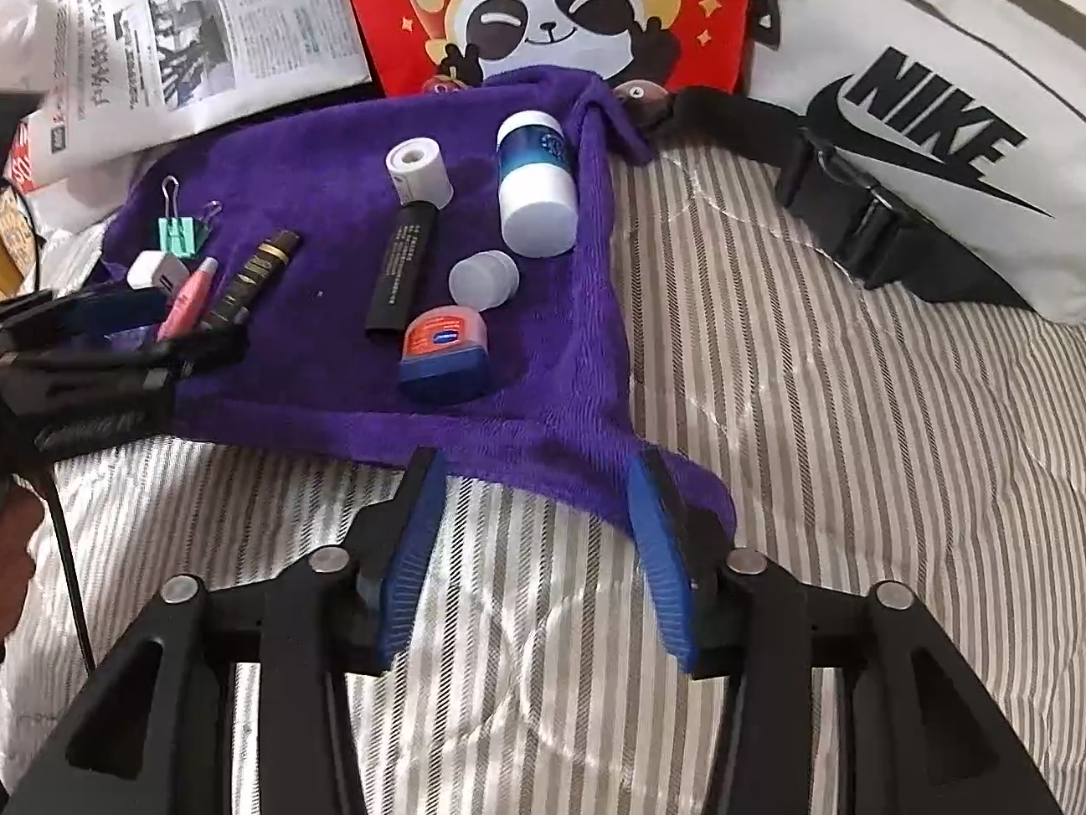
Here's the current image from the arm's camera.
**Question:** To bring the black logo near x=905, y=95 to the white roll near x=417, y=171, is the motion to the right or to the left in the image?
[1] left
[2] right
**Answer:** 1

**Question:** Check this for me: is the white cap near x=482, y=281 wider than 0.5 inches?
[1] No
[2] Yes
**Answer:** 2

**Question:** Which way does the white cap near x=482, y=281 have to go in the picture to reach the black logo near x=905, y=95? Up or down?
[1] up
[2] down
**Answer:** 1

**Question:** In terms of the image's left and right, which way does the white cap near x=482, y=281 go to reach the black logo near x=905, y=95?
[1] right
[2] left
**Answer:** 1

